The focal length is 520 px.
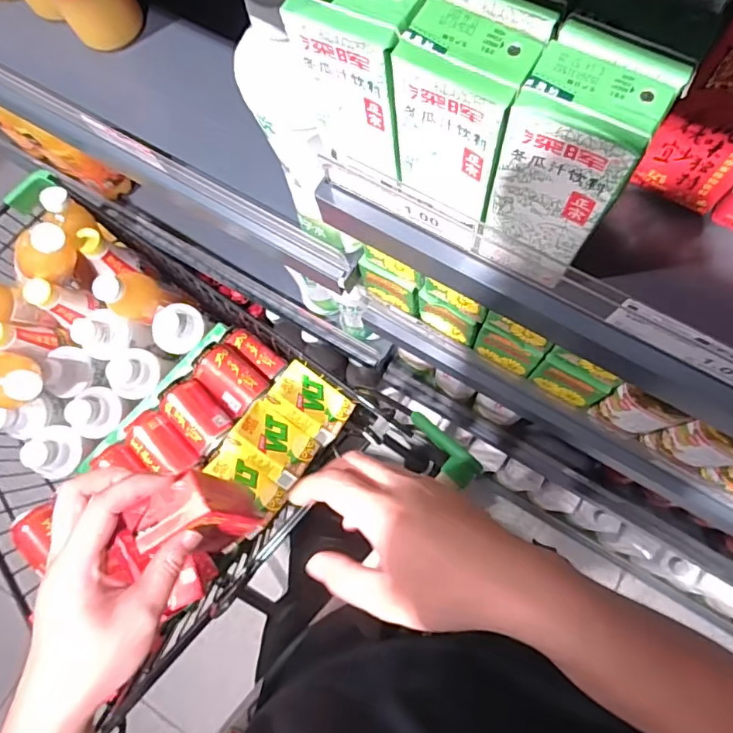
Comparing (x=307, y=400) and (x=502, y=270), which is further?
(x=307, y=400)

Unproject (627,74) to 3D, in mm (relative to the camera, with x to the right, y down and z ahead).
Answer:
(105, -117, 203)

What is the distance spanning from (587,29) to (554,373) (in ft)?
1.095

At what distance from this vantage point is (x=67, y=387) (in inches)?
34.67

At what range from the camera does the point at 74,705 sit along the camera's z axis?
0.323 m

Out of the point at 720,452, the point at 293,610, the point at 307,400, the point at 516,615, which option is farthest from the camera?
the point at 307,400

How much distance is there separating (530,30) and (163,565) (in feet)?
1.235

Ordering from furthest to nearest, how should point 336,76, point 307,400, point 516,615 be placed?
point 307,400 > point 516,615 > point 336,76

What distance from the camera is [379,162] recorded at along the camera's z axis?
0.303 m

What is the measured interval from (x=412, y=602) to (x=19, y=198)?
0.939 meters

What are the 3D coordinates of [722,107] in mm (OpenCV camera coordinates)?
(183, -133, 258)

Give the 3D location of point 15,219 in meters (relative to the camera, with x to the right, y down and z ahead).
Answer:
(-0.591, -0.248, 0.892)

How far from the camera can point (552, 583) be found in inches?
11.66

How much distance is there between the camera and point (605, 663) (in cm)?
27.8

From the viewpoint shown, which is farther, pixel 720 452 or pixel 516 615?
pixel 720 452

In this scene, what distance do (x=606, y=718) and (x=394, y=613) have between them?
13.8 centimetres

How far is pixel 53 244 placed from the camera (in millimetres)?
765

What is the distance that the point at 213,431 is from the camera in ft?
2.495

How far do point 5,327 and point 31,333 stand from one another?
0.054 meters

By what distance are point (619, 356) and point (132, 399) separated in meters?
0.796

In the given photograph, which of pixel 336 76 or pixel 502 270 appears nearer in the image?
pixel 336 76

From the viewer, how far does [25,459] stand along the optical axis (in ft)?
2.646

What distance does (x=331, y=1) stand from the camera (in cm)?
22.8
